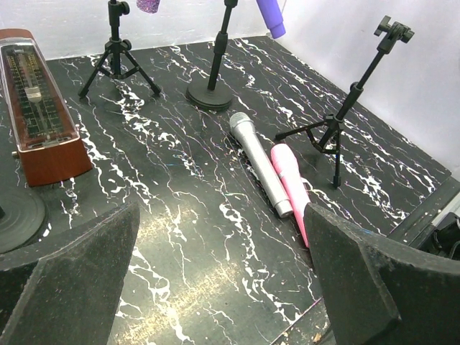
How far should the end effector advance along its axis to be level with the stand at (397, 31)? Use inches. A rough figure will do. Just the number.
14
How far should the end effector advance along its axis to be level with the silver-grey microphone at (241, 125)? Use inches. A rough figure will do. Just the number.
14
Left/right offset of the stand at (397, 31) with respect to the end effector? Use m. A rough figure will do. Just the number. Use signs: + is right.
0.26
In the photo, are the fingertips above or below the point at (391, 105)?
Below.
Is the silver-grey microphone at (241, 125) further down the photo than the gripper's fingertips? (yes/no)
No.
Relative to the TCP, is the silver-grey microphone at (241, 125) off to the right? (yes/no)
Yes.
